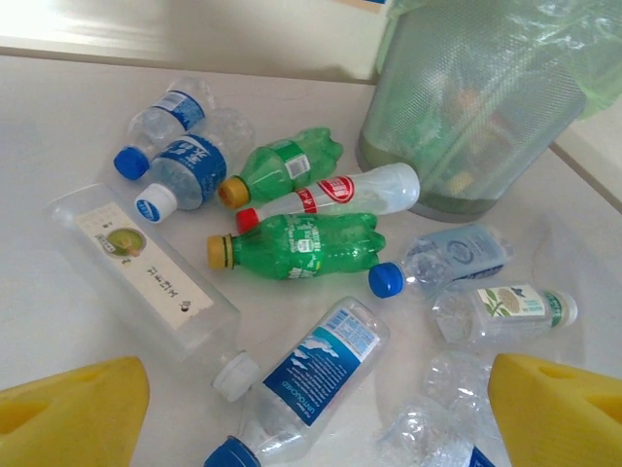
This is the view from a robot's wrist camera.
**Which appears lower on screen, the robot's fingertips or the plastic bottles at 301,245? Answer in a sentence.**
In the picture, the robot's fingertips appear lower than the plastic bottles at 301,245.

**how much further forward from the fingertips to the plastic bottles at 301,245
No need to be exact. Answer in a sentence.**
The approach depth from the fingertips to the plastic bottles at 301,245 is about 0.22 m.

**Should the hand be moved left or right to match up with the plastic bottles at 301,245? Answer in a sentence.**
To grasp the plastic bottles at 301,245, the jaws have to slide left.

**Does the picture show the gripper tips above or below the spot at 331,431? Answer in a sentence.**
The gripper tips appear above the spot at 331,431 in the picture.

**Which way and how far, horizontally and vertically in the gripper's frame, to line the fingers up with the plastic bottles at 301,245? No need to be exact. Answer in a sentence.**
Aligning the claw with the plastic bottles at 301,245 in the end effector's frame takes 0.01 m left and 0.08 m down.

